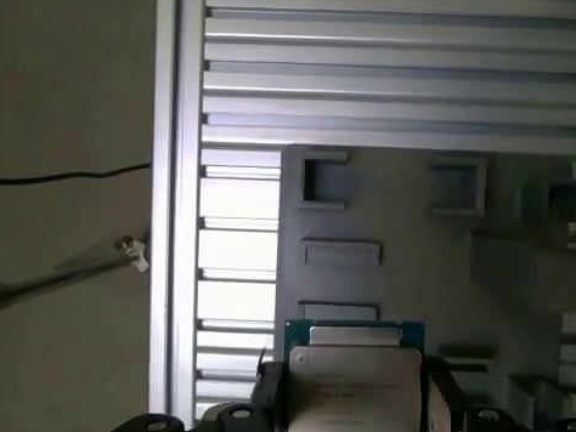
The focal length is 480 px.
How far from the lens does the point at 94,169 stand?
1228 mm

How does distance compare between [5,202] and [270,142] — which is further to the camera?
[5,202]

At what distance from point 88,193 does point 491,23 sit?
109.6 centimetres

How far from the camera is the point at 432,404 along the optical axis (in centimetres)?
14.6

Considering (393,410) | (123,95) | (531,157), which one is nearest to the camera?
(393,410)

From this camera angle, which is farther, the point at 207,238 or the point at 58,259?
the point at 58,259

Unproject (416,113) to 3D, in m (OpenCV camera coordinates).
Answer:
(0.096, -0.077, 0.358)

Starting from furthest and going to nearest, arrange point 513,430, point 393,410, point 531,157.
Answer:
point 531,157 → point 393,410 → point 513,430

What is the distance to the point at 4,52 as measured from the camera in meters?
1.24

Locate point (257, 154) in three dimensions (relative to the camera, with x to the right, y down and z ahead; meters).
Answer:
(-0.023, -0.046, 0.368)

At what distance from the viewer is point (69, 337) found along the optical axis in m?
1.24

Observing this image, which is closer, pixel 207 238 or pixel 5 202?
pixel 207 238

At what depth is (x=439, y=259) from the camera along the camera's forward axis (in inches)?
13.89

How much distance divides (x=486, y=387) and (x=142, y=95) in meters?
1.09

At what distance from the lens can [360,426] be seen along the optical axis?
0.15 metres

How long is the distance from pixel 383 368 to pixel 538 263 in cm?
11.2

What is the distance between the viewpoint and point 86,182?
122.9 centimetres

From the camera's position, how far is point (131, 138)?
1.22 meters

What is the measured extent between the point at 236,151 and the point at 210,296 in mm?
114

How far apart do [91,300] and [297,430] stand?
3.929 ft

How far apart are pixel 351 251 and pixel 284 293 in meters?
0.06

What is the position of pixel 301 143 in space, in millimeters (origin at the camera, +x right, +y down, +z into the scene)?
(11, -54, 364)

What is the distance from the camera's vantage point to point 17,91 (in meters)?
1.24
